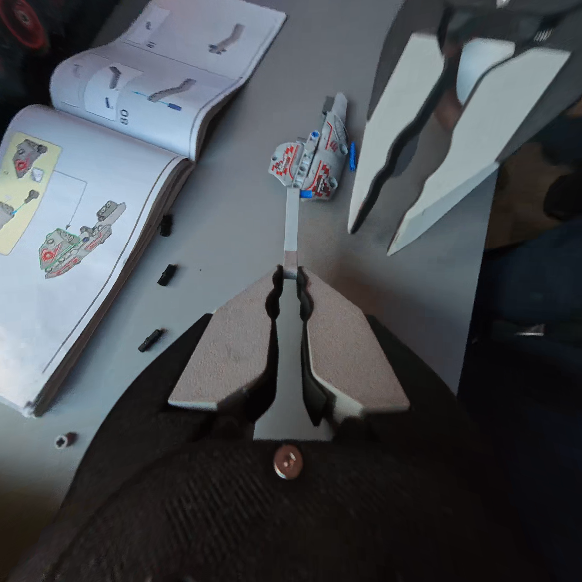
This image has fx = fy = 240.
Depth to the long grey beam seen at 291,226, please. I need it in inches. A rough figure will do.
6
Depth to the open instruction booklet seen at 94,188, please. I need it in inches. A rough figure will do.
7
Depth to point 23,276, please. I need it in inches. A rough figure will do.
6
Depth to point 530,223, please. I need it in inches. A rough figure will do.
43
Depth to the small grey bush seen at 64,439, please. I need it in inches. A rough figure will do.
6
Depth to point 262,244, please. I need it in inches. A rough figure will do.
7
